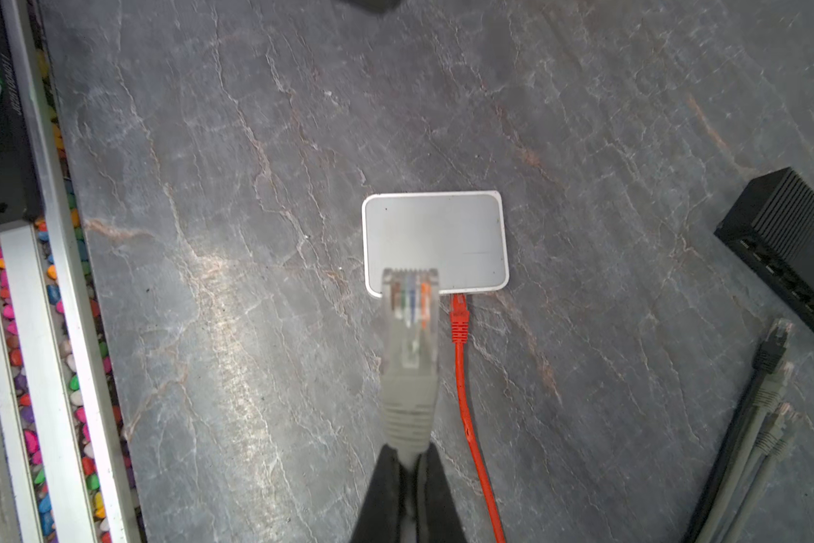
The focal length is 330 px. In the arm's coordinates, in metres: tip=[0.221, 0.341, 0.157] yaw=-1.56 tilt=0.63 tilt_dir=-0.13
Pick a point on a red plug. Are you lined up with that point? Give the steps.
Red plug: at (459, 310)
Going straight down, the gripper lands at: (400, 462)
Offset right in the image ≈ 0.057 m
Offset up in the image ≈ 0.048 m
Image right, in the arm's axes = (cos(yaw), sin(yaw)) = (cos(-1.56), sin(-1.56)) = (0.011, -1.000)
Image up, in the arm's axes = (-sin(yaw), cos(yaw)) = (1.000, 0.011)
Move = offset right × image right + offset up × image up = 0.057 × (0.011, -1.000) + 0.048 × (1.000, 0.011) = (0.049, -0.056) m
Goal = tip + move = (0.221, 0.341) + (0.049, -0.056) = (0.270, 0.285) m
Distance to move = √(0.049² + (-0.056)²) = 0.074 m
Lined up (within 0.02 m)? 0.074 ≥ 0.02, so no
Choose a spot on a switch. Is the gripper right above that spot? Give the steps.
Switch: at (435, 233)
Going straight down, the gripper lands at: (400, 462)
Offset right in the image ≈ 0.037 m
Offset up in the image ≈ 0.099 m
Image right, in the arm's axes = (cos(yaw), sin(yaw)) = (cos(-1.56), sin(-1.56)) = (0.011, -1.000)
Image up, in the arm's axes = (-sin(yaw), cos(yaw)) = (1.000, 0.011)
Move = offset right × image right + offset up × image up = 0.037 × (0.011, -1.000) + 0.099 × (1.000, 0.011) = (0.099, -0.036) m
Goal = tip + move = (0.221, 0.341) + (0.099, -0.036) = (0.320, 0.305) m
Distance to move = √(0.099² + (-0.036)²) = 0.105 m
Lined up (within 0.02 m)? 0.105 ≥ 0.02, so no
